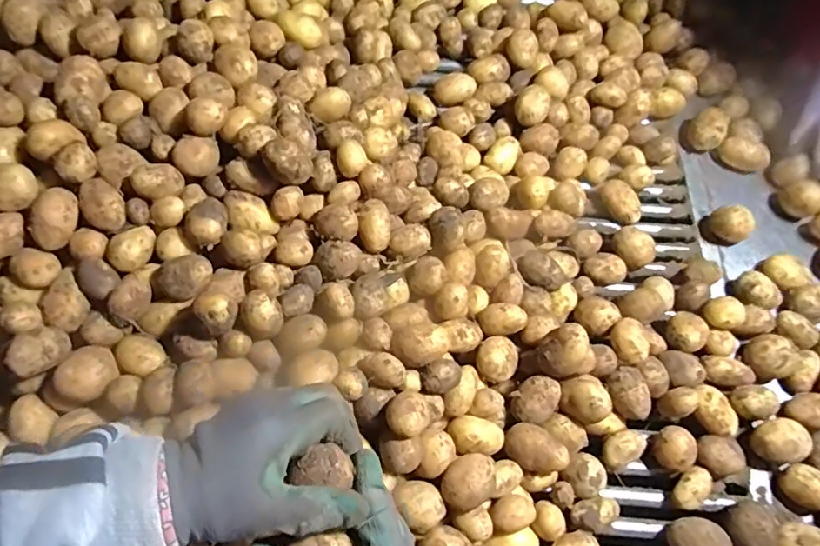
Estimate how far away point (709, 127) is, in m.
0.707
